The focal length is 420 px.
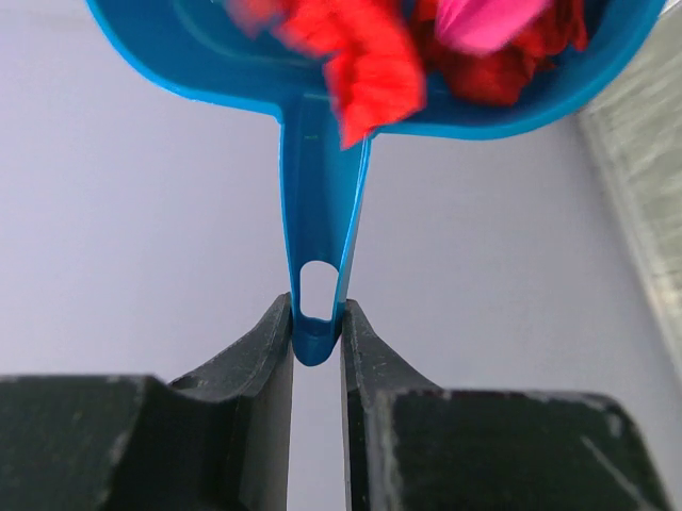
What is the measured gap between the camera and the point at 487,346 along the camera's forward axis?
36.6cm

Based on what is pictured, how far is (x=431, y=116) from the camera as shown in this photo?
9.4 cm

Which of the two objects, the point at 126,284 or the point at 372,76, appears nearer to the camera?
the point at 372,76

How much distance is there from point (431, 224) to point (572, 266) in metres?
0.173

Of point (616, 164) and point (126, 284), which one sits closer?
point (126, 284)

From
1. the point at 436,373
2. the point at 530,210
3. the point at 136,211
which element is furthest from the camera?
the point at 530,210

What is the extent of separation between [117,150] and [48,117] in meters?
0.052

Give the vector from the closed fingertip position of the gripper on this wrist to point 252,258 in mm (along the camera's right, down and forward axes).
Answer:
(-60, -18, 165)

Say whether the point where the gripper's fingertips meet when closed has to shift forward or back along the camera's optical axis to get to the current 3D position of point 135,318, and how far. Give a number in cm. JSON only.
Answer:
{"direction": "forward", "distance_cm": 12.7}

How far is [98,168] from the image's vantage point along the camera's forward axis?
0.971ft

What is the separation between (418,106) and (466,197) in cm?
34.5

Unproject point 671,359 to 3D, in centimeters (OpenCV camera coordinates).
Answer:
(35.2, 10.7, 43.7)

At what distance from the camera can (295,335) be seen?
0.366 ft

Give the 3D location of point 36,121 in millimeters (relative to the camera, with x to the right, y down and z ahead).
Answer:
(-215, -97, 293)

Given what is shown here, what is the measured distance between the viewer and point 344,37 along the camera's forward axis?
0.295 feet

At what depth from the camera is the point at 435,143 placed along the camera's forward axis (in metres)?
0.424

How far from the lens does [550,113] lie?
8.7 centimetres

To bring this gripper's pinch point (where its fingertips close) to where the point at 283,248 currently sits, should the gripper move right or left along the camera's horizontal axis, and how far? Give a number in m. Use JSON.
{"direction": "left", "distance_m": 0.037}

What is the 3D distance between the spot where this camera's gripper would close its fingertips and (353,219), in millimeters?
55

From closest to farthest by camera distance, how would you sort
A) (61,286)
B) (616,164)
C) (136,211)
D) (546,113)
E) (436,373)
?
1. (546,113)
2. (61,286)
3. (136,211)
4. (436,373)
5. (616,164)

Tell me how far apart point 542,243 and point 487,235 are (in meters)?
0.071

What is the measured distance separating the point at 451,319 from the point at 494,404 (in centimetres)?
34.0

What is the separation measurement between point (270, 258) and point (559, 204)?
335 millimetres

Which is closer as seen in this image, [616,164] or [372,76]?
[372,76]

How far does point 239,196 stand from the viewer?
32.7cm

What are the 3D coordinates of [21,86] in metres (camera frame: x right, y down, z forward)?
(-0.230, -0.124, 0.299)

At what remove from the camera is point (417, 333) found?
34.4 cm
